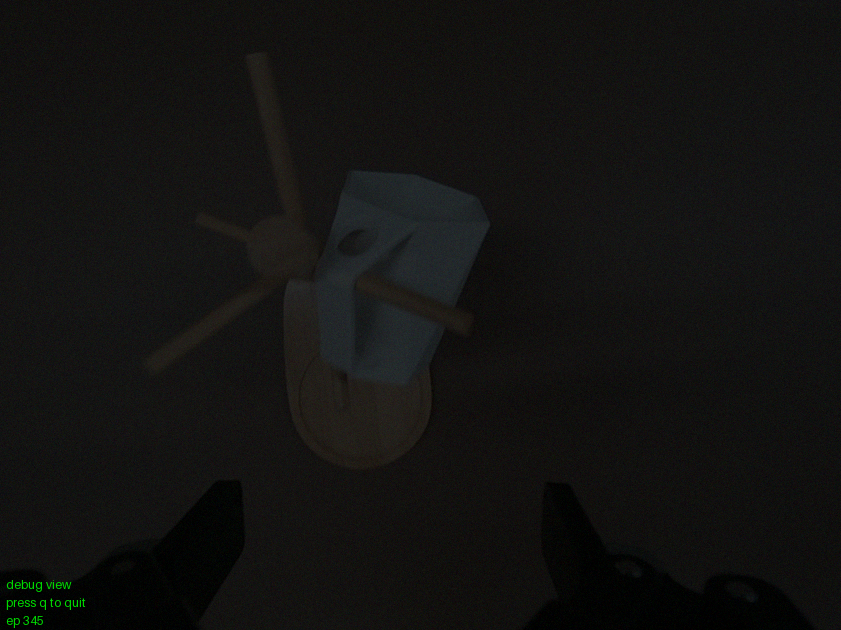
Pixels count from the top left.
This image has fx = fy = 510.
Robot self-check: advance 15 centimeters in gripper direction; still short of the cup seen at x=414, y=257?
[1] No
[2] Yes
[1] No
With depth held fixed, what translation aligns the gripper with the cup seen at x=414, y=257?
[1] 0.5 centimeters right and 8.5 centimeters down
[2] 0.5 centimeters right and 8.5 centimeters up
[2] 0.5 centimeters right and 8.5 centimeters up
